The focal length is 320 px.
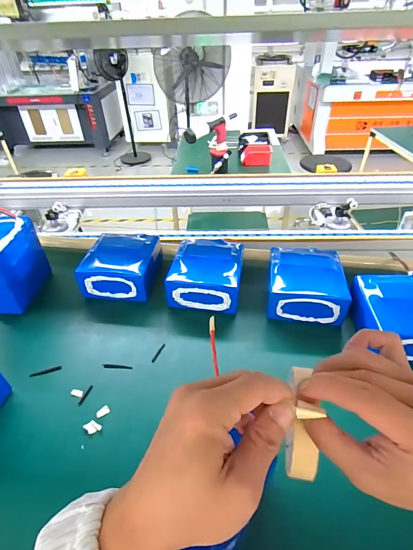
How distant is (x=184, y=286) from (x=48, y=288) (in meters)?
0.342

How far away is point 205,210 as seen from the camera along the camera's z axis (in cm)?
219.6

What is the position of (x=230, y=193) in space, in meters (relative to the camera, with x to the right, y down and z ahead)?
(0.117, -0.397, 1.552)

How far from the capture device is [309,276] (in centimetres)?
59.4

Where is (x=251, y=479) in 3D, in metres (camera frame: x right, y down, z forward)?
(0.025, 0.113, 0.177)

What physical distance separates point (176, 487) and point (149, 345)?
1.395ft

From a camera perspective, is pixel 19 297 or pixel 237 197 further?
pixel 237 197

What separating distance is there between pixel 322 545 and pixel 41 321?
23.12 inches

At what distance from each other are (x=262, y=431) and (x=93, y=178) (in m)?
1.595

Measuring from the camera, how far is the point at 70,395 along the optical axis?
0.519 meters

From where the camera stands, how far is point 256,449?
18.7 centimetres

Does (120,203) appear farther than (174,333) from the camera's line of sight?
Yes

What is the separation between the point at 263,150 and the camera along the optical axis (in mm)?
1503

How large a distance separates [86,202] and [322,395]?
1.540 metres

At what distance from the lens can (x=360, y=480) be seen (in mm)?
208

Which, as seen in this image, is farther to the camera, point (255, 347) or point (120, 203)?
point (120, 203)

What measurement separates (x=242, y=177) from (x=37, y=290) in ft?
3.415

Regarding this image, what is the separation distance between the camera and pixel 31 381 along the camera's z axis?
0.544 m

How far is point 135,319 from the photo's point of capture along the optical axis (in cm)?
64.5

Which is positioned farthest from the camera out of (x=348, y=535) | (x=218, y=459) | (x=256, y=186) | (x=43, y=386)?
(x=256, y=186)

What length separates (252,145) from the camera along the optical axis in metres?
1.568

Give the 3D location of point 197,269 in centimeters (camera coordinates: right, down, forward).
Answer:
(-1.8, -1.1, 64.1)

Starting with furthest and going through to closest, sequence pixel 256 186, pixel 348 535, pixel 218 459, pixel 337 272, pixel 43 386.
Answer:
1. pixel 256 186
2. pixel 337 272
3. pixel 43 386
4. pixel 348 535
5. pixel 218 459
